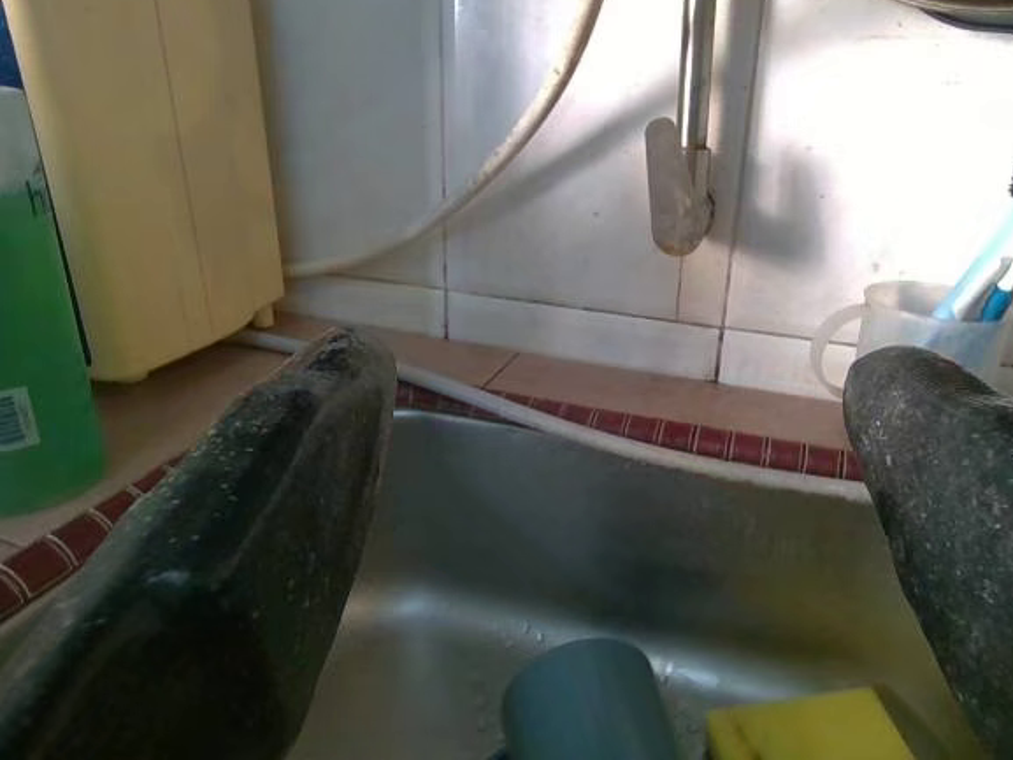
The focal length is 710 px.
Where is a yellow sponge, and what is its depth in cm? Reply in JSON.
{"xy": [810, 725], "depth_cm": 35.9}
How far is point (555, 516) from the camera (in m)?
0.408
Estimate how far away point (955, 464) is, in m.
0.076
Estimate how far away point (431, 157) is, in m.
0.462
